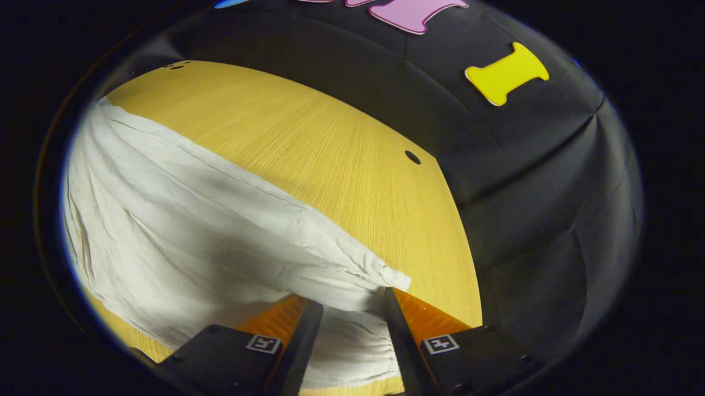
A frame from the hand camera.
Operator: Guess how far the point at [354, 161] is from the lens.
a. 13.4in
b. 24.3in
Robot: a
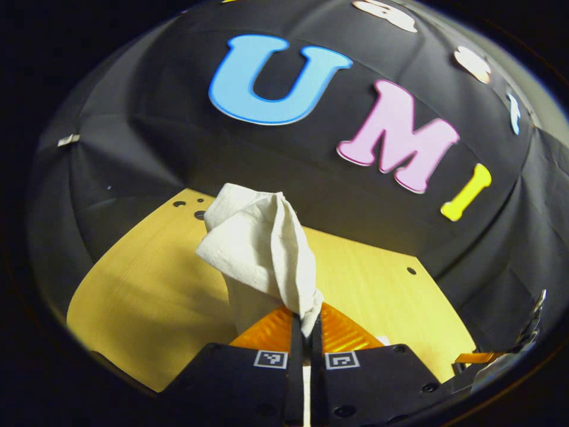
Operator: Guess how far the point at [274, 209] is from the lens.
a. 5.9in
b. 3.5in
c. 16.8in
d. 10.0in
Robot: a
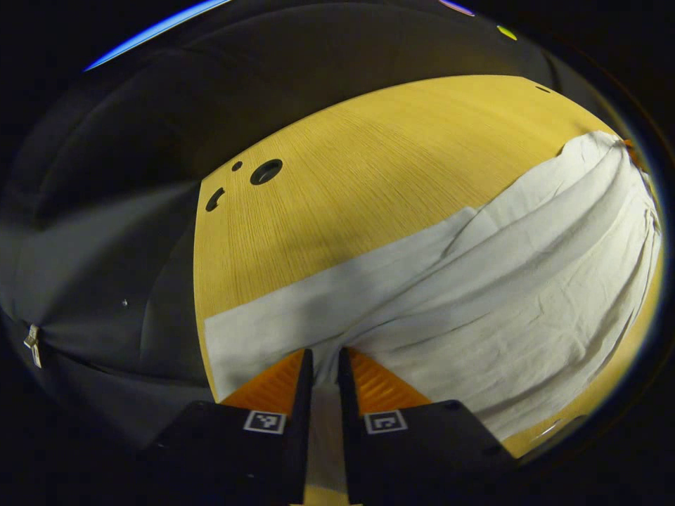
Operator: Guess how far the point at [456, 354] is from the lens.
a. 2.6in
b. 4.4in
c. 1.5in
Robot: b
